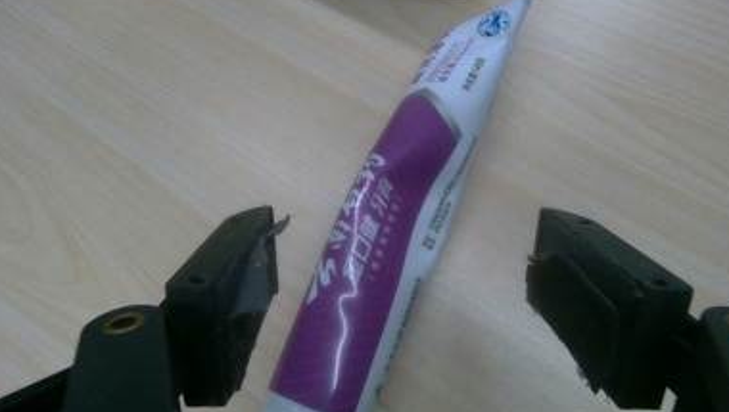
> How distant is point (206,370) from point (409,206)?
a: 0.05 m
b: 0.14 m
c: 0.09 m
c
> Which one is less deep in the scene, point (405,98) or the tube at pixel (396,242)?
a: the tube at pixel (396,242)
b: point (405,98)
a
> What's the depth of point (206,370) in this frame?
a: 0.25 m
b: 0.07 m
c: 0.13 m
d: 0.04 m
b
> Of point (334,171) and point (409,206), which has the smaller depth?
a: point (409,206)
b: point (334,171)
a
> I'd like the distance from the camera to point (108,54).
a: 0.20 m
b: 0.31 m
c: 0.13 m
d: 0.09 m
a
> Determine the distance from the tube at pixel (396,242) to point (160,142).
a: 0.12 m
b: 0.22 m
a
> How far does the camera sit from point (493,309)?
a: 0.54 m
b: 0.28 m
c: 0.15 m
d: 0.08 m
c
